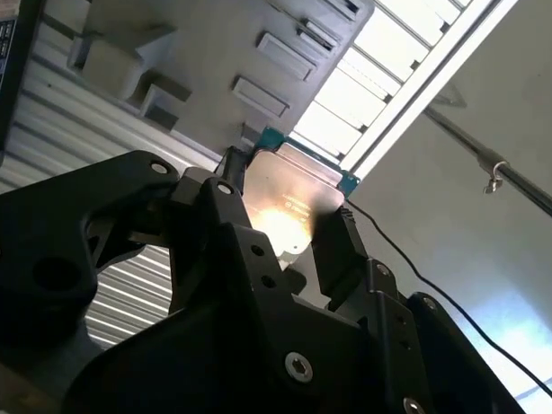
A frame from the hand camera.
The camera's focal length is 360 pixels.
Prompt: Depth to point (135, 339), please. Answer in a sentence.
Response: Point (135, 339) sits about 6.3 cm away.

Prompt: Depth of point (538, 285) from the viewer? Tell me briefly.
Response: Around 170.5 cm.

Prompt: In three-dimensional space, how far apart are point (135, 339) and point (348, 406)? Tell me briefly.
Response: Approximately 4.1 cm.

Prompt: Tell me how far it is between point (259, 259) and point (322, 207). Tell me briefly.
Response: approx 6.8 cm

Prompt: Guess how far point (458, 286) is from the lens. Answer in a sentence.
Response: It's about 170.1 cm away.

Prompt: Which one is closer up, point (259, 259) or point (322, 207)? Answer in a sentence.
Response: Point (259, 259) is closest.

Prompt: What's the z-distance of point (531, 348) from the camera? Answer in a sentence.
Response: Its depth is about 198.7 cm.

